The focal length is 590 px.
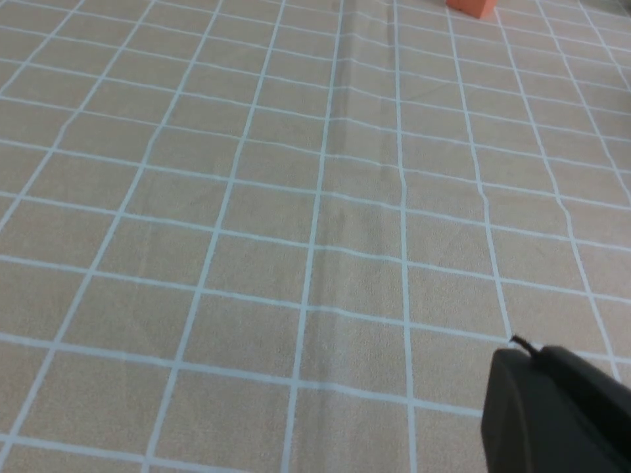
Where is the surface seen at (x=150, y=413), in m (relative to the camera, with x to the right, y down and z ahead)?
(-0.060, 0.064, 0.214)

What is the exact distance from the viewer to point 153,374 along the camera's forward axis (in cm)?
22.6

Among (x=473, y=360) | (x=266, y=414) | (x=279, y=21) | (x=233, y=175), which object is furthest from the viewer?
(x=279, y=21)

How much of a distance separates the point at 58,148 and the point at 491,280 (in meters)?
0.233

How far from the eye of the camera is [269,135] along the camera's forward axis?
355 millimetres

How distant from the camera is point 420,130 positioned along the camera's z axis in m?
0.391

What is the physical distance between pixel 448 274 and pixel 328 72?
0.635 ft

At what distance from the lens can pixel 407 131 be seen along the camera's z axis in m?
0.387

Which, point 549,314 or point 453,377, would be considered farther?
point 549,314

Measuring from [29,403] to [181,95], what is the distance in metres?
0.218

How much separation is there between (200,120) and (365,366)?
0.185 metres

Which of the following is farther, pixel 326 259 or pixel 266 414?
pixel 326 259

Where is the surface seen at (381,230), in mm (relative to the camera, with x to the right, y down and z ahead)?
(35, -3, 312)

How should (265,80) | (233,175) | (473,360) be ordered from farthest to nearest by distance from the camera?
(265,80), (233,175), (473,360)

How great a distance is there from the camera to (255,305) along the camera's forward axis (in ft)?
0.853

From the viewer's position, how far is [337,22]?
488mm

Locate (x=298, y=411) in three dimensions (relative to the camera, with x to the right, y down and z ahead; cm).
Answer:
(-0.6, 6.7, 22.7)

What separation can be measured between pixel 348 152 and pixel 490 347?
0.146 metres

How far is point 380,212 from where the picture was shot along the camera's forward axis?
323 mm

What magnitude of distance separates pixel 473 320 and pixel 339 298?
0.210 ft

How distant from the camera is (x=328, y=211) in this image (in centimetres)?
31.5

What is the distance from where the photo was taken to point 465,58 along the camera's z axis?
48.0 centimetres

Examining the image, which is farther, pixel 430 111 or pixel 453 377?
pixel 430 111
